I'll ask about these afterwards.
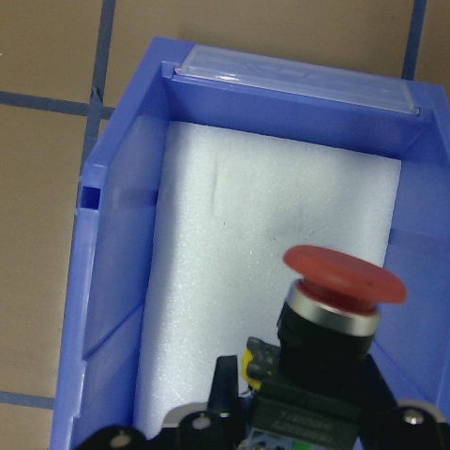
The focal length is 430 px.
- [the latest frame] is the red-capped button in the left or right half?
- right
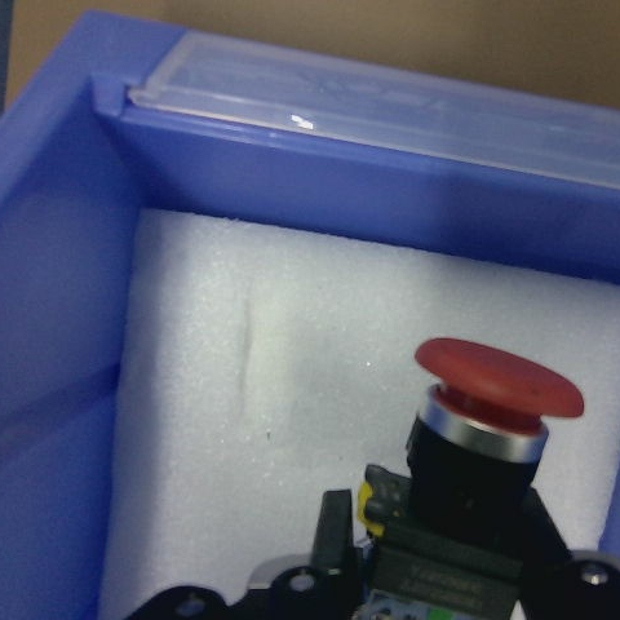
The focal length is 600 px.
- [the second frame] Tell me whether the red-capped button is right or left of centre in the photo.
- right
